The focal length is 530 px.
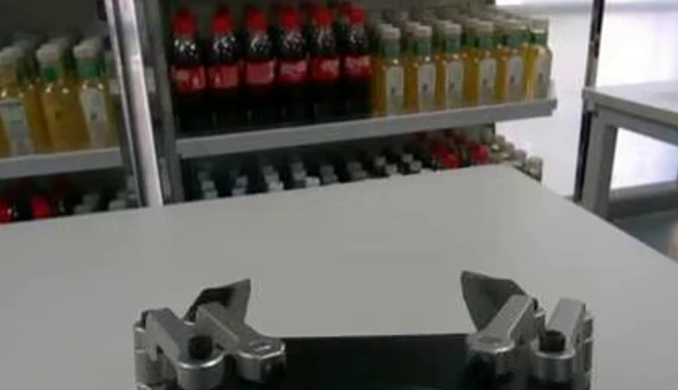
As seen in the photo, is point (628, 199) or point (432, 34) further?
point (628, 199)

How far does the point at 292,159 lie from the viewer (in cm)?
136.2

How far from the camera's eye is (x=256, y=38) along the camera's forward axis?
1102 mm

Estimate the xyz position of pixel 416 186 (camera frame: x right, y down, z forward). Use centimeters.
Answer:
(9.2, -1.0, 63.0)

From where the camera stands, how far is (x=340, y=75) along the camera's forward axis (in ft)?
3.813

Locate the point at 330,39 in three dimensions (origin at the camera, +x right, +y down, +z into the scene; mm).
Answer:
(-17, -336, 1131)

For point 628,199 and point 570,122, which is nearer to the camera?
point 570,122

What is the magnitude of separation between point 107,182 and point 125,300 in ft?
3.162

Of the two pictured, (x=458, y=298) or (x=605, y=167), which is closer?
(x=458, y=298)

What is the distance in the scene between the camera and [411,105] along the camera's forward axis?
47.96 inches

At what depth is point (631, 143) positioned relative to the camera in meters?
2.263

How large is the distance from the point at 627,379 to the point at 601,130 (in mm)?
922

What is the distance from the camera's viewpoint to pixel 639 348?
1.137 feet

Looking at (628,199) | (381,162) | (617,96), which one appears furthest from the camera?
(628,199)

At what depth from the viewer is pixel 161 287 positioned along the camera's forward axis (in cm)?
44.3

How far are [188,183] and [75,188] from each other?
261 mm

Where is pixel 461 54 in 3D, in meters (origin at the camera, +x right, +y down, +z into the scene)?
(0.286, -0.328, 1.213)

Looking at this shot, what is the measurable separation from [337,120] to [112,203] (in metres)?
0.539

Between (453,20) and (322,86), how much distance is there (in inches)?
15.36

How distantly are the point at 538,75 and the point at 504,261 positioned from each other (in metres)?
0.945

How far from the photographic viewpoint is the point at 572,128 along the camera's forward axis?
1.984m

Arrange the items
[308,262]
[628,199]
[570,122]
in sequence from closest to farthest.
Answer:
[308,262], [570,122], [628,199]

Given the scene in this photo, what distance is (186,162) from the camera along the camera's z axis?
1.341m
